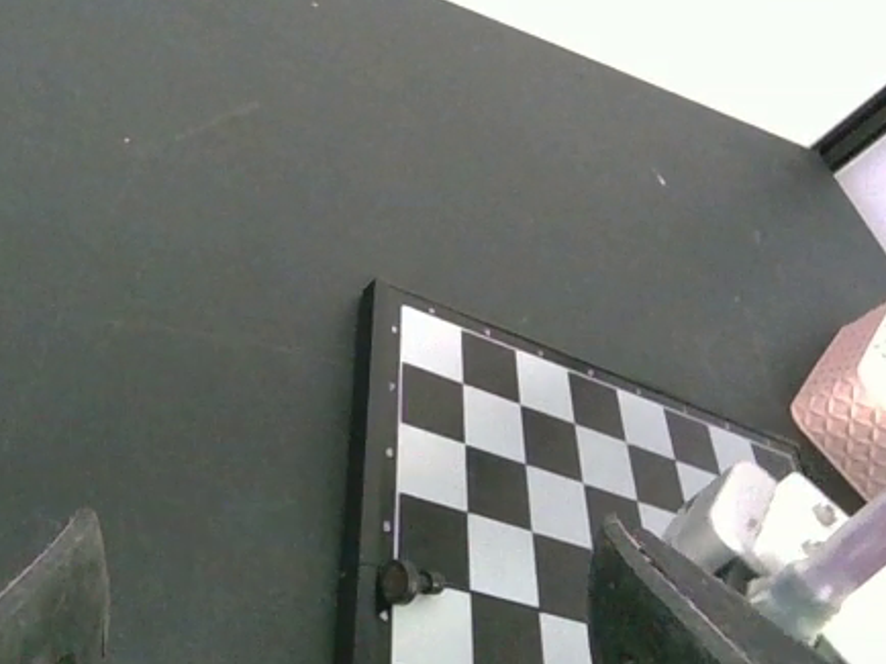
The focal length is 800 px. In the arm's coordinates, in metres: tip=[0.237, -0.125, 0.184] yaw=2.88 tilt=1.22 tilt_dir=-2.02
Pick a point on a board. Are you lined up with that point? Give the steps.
Board: at (499, 446)
Spot straight below the gripper: below the picture
Offset right in the picture ≈ 0.154 m
Offset up in the picture ≈ 0.146 m
Picture right, in the arm's axes = (cos(yaw), sin(yaw)) = (cos(2.88), sin(2.88)) = (-0.966, 0.259)
Picture up, in the arm's axes = (-sin(yaw), cos(yaw)) = (-0.259, -0.966)
Move = offset right * picture right + offset up * picture up = 0.154 * (-0.966, 0.259) + 0.146 * (-0.259, -0.966) = (-0.187, -0.101) m
New position = tip + move = (0.237, -0.125) + (-0.187, -0.101) = (0.050, -0.226) m
Length of the move = sqrt((-0.187)^2 + (-0.101)^2) = 0.213 m
Lined up (within 0.02 m)? 0.213 >= 0.02, so no
